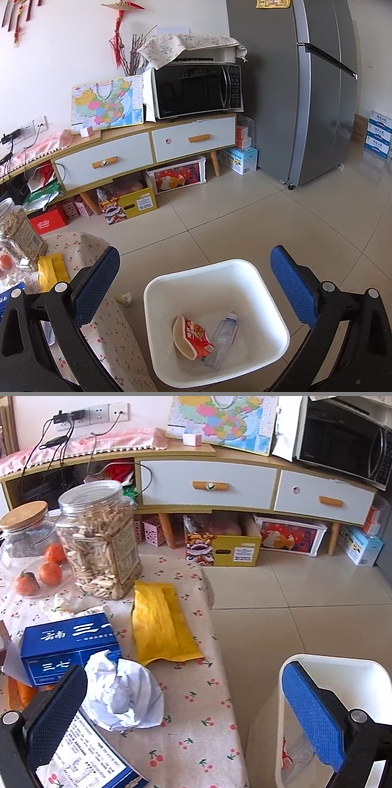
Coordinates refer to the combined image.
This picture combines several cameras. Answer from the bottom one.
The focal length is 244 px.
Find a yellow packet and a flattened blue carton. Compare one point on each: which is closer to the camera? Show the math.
Yellow packet: pixel (162, 626), depth ≈ 29.0 cm
Flattened blue carton: pixel (95, 764), depth ≈ 17.2 cm
Depths: 17.2 < 29.0
Answer: flattened blue carton
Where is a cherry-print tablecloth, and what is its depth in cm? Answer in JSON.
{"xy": [190, 764], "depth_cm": 19.7}
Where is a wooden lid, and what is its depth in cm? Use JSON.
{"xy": [24, 515], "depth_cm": 28.8}
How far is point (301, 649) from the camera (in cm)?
66.3
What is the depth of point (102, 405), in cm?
74.5
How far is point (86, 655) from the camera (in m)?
0.23
